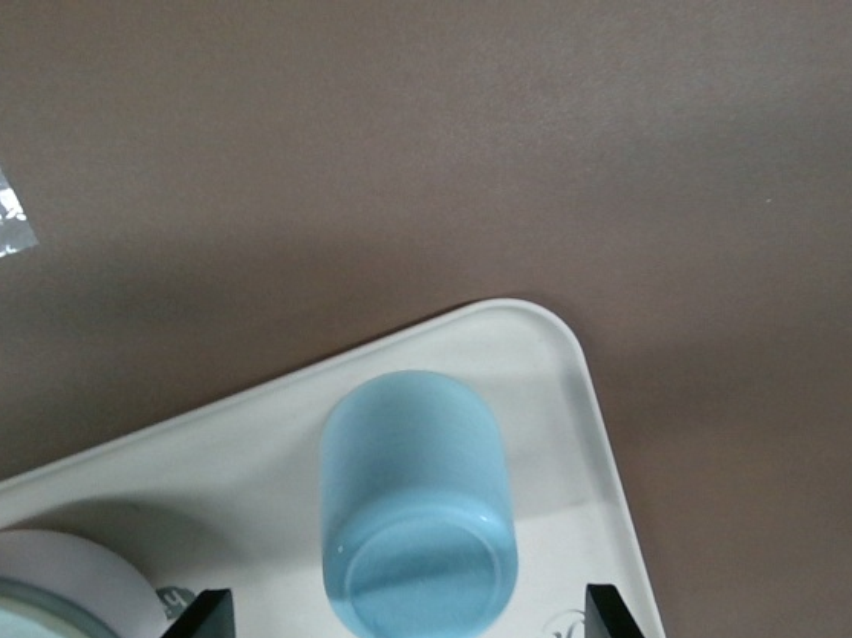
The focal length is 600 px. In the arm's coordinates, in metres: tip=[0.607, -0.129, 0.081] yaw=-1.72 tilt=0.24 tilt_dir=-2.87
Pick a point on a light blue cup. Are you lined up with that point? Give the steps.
Light blue cup: pixel (419, 543)
Where the gripper would land: (411, 584)
Gap right in the picture: about 0.003 m
Gap up in the picture: about 0.014 m
Picture right, in the arm's axes = (cos(yaw), sin(yaw)) = (cos(-1.72), sin(-1.72)) = (-0.149, -0.989)
Picture up, in the arm's axes = (-sin(yaw), cos(yaw)) = (0.989, -0.149)
Move = gap right * picture right + gap up * picture up = 0.003 * (-0.149, -0.989) + 0.014 * (0.989, -0.149) = (0.013, -0.005) m
Goal = tip + move = (0.607, -0.129) + (0.013, -0.005) = (0.620, -0.134) m
Length of the move = sqrt(0.013^2 + (-0.005)^2) = 0.014 m
Lined up (within 0.02 m)? 0.014 < 0.02, so yes
